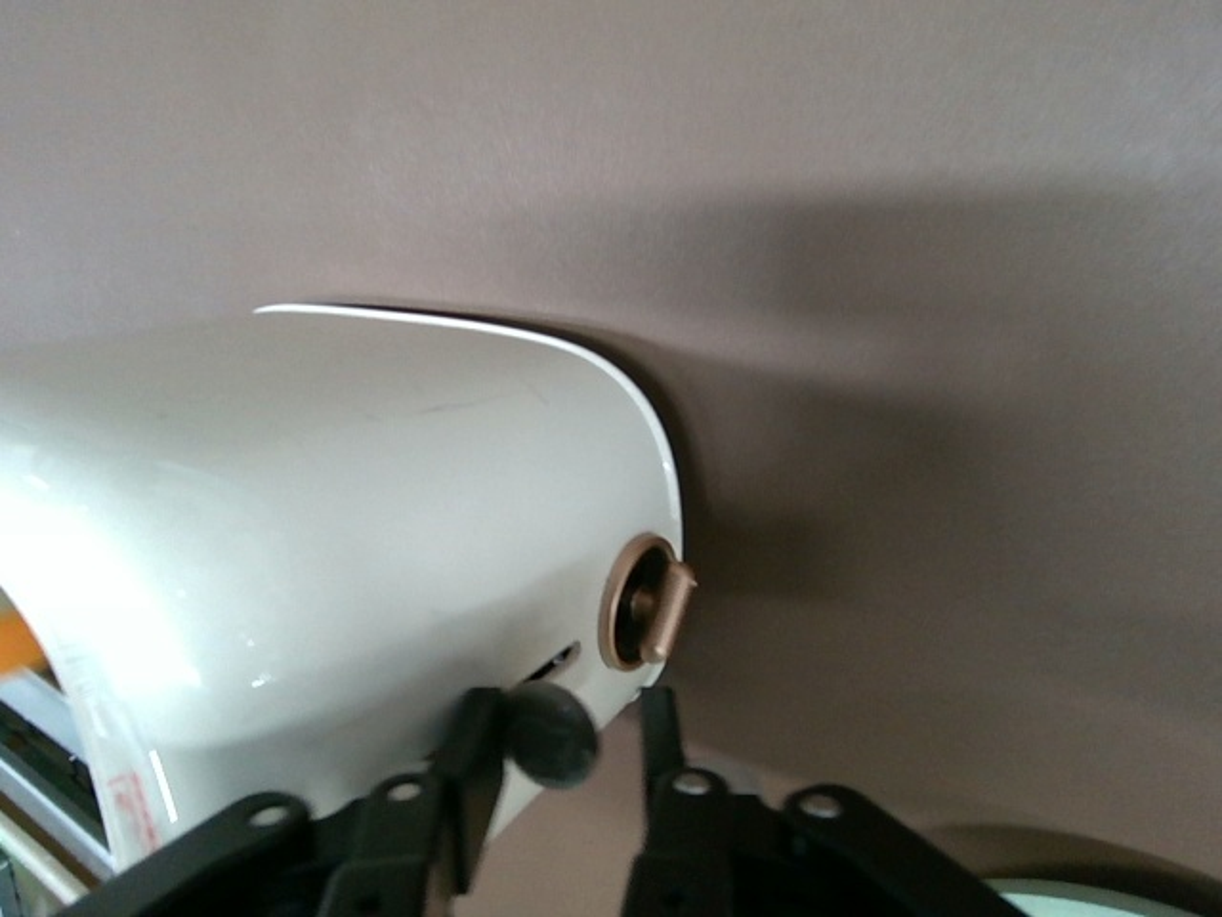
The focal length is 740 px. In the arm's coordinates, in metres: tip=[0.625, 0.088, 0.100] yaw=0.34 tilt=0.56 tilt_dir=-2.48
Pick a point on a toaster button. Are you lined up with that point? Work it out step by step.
Toaster button: at (648, 608)
Going straight down, the gripper lands at: (573, 712)
Gap right in the image ≈ -0.010 m (as if seen from straight overhead; perspective puts the point's pixel right of the landing spot)
Gap up in the image ≈ -0.002 m
Image right, in the arm's axes = (cos(yaw), sin(yaw)) = (cos(0.34), sin(0.34)) = (0.943, 0.333)
Image up, in the arm's axes = (-sin(yaw), cos(yaw)) = (-0.333, 0.943)
Move = gap right × image right + gap up × image up = -0.010 × (0.943, 0.333) + (-0.002) × (-0.333, 0.943) = (-0.009, -0.005) m
Target = tip + move = (0.625, 0.088) + (-0.009, -0.005) = (0.616, 0.083) m
Distance to move = √((-0.009)² + (-0.005)²) = 0.010 m
Lined up (within 0.02 m)? 0.010 < 0.02, so yes
